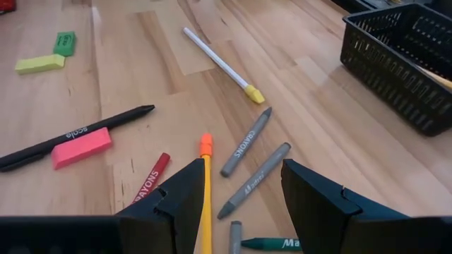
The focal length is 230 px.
[request] If the gripper were lined up over the red crayon at x=150, y=178 but meant to reach the pink eraser at x=81, y=147, which way should it shift in the image, right or left?
[reply] left
[request] Suppose the pink eraser at x=81, y=147 and the red crayon at x=150, y=178 switched positions. On which side of the red crayon at x=150, y=178 would the pink eraser at x=81, y=147 then be, left or right?
[reply] right
[request] If the image were displayed upside down on a monitor, which of the black pen at x=75, y=135 or the red crayon at x=150, y=178 would a viewer see further up the screen?
[reply] the red crayon
[request] The black pen at x=75, y=135 would vanish from the frame earliest under a pan in which direction, left or right?
[reply] right
